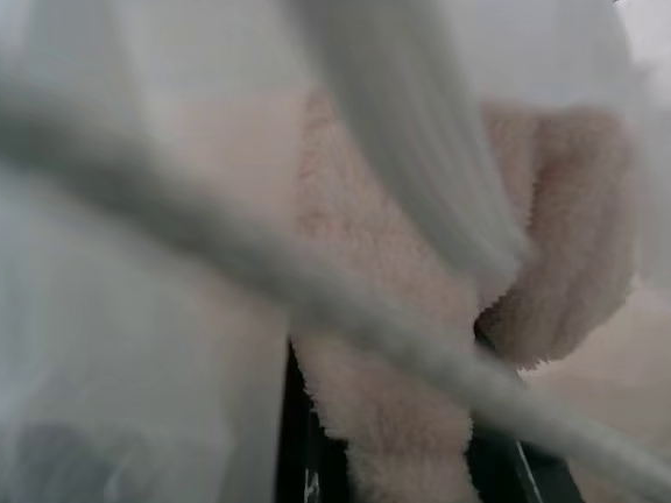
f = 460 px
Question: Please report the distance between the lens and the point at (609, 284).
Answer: 8.0 cm

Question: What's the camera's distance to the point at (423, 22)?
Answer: 7.7 cm

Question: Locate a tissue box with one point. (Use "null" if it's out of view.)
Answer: null

